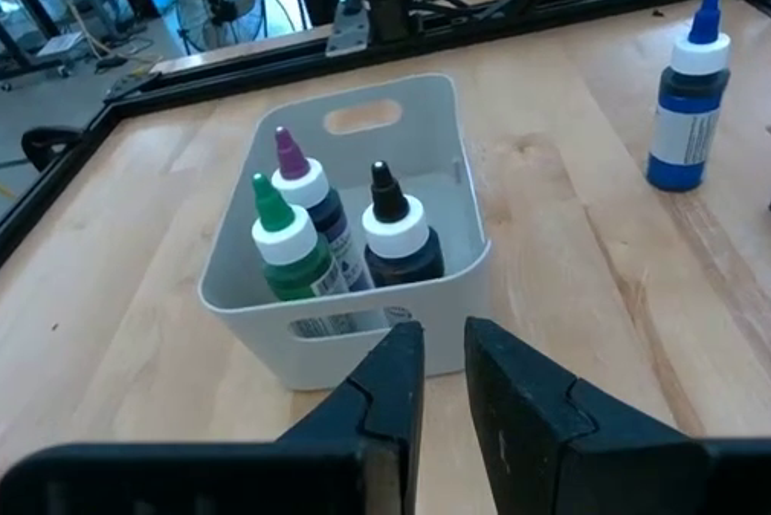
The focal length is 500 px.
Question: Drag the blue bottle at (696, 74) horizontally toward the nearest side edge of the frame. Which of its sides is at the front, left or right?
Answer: right

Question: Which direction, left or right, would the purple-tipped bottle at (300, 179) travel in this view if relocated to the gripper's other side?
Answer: right

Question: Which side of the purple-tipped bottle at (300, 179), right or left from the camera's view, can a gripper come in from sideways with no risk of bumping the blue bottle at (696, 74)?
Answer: left

